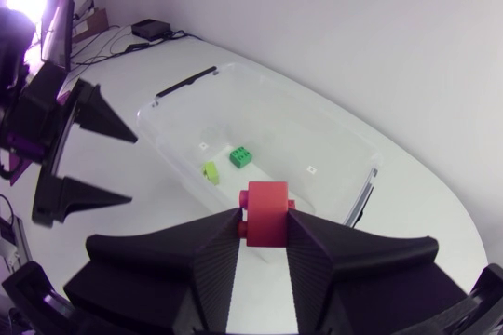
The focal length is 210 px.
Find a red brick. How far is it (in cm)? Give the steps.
Pixel: (266, 213)
Edges: (269, 181), (269, 247)
Span in the image = 247 − 181 = 66 px
True span ≈ 3.2 cm
Depth = focal length × true span / span in the image = 210 × 3.2 / 66 = 10.2 cm
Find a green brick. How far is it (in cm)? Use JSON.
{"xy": [241, 155], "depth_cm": 40.5}
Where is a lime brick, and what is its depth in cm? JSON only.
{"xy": [211, 171], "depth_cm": 36.3}
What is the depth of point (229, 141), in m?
0.44
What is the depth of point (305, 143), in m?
0.32
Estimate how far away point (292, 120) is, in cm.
31.2
